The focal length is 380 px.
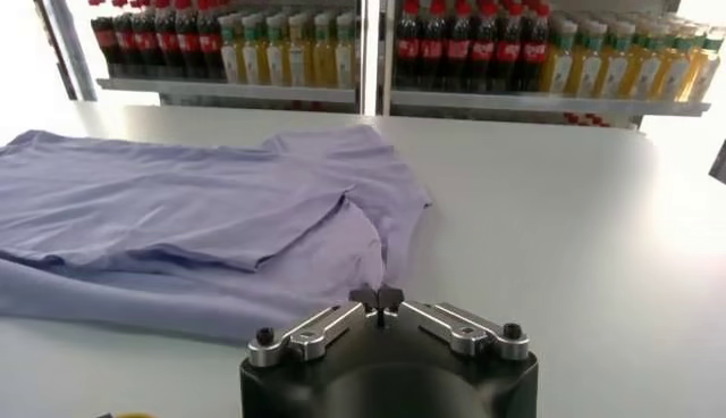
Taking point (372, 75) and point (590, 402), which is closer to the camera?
point (590, 402)

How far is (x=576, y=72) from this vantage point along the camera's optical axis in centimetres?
104.5

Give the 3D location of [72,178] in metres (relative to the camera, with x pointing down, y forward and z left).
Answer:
(-0.041, 0.443, 0.351)

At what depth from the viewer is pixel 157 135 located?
575 millimetres

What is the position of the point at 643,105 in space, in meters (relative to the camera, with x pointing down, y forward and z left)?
(-0.302, 1.041, -0.772)

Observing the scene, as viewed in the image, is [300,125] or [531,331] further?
[300,125]

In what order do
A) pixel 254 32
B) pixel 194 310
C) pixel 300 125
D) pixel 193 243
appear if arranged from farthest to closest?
1. pixel 254 32
2. pixel 300 125
3. pixel 193 243
4. pixel 194 310

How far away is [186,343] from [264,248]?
97 millimetres

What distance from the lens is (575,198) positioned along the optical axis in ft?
1.38

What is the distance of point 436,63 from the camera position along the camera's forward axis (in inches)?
43.09

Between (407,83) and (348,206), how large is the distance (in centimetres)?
86.1

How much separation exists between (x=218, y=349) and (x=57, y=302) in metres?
0.13

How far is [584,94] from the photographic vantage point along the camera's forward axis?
1.07 metres

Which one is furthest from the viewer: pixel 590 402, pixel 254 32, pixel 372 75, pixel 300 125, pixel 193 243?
pixel 254 32

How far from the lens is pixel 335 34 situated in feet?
3.68

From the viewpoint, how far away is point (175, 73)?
1.23m

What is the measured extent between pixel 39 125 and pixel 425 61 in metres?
0.91

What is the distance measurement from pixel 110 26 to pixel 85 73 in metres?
0.98

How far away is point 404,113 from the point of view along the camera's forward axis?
1.31 m

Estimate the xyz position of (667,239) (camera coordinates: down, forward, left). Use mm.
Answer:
(24, 357, -288)

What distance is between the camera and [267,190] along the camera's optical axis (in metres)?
0.41

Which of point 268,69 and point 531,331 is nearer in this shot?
point 531,331

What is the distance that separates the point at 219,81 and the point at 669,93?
1333 mm
